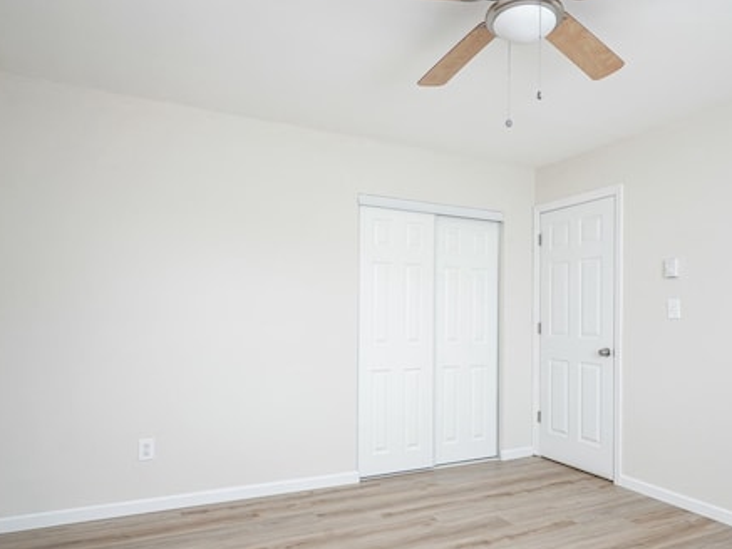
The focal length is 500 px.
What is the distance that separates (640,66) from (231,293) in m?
2.73

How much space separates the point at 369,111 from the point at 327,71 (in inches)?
21.8

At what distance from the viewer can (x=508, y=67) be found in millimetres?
2585

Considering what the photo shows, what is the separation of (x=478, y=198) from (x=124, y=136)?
8.23 feet

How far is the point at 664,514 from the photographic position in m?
2.77

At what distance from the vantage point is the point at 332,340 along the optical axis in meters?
3.64

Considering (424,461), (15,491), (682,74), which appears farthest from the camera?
(424,461)

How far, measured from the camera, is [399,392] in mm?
3825

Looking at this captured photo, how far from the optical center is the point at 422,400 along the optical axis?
12.7 feet

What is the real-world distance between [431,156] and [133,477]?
2996mm

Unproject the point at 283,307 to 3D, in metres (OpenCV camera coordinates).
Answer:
(-0.54, 0.23, 3.53)

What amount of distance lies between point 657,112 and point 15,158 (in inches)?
147

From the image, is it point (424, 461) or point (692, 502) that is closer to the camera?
point (692, 502)

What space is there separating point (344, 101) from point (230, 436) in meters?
2.24

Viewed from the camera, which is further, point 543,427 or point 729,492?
point 543,427

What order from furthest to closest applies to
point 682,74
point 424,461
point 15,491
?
point 424,461, point 15,491, point 682,74

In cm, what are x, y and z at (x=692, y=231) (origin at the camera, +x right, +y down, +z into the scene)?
(206, -27, 293)

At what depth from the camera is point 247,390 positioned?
3.41 metres

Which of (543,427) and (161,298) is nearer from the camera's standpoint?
(161,298)

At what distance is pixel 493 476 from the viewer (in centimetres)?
364

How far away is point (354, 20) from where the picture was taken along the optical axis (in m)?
2.30

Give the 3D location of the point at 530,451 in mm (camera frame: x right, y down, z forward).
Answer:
(1430, 1537, 4128)

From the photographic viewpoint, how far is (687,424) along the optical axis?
287 centimetres
